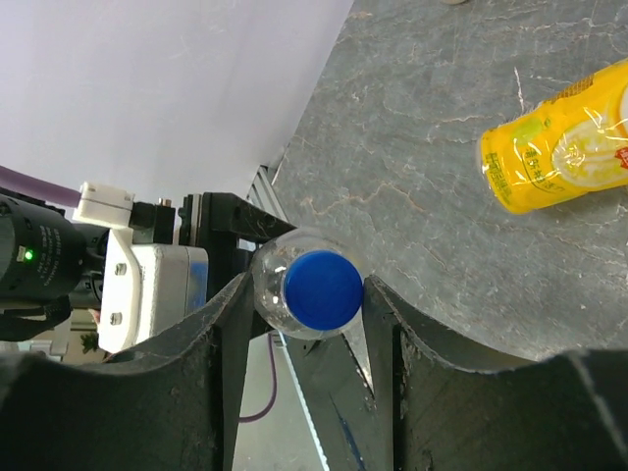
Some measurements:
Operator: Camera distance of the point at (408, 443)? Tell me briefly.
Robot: Close to 3.2 in.
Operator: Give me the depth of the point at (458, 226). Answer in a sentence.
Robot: The camera is 14.0 in from the point at (458, 226).
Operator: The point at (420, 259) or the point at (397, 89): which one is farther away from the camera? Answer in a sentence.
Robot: That's the point at (397, 89).
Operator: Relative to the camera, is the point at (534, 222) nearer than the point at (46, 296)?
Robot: nope
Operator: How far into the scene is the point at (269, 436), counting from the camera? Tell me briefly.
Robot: 23.0 in, roughly.
